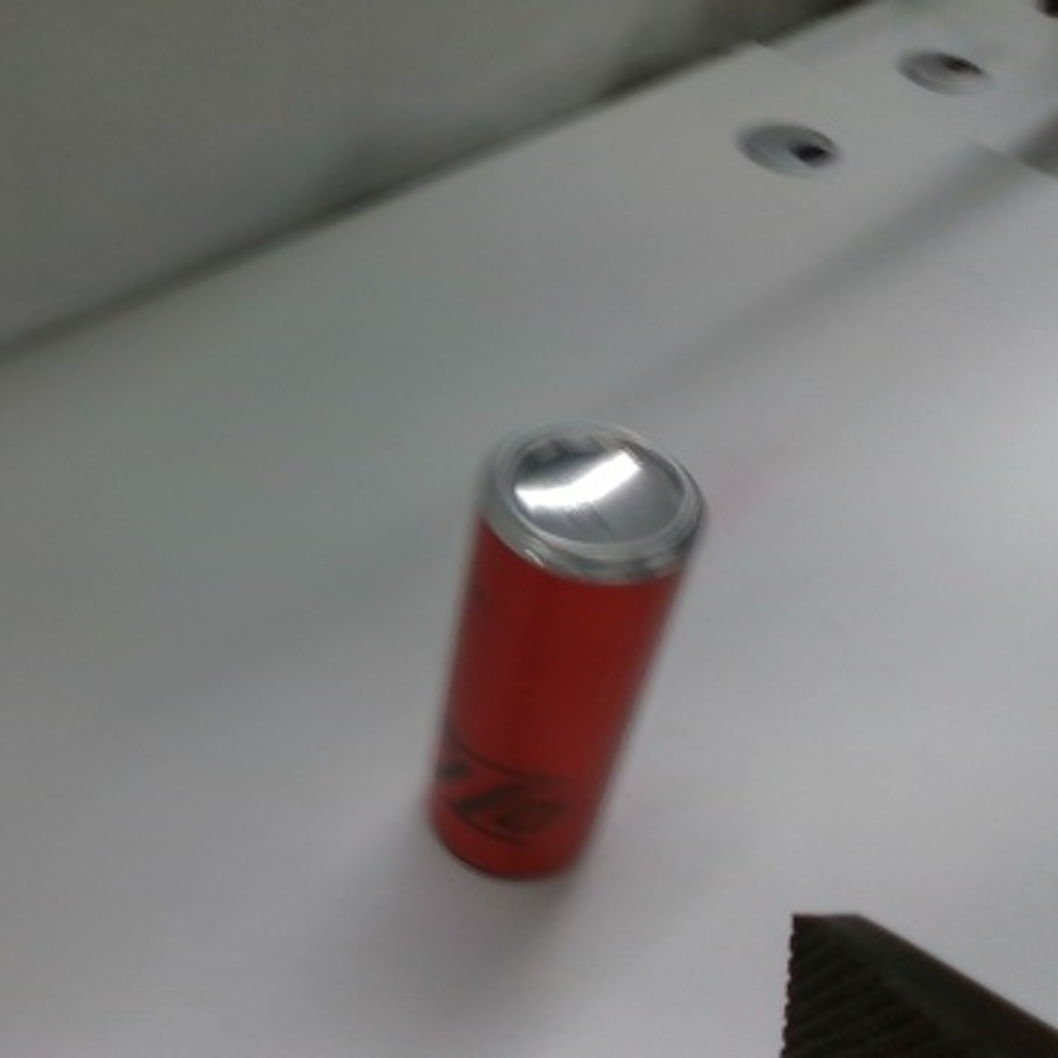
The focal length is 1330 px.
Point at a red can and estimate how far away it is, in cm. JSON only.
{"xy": [586, 530], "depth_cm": 29.2}
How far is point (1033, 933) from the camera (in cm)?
38.0
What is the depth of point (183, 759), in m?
0.42
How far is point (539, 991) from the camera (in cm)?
36.8
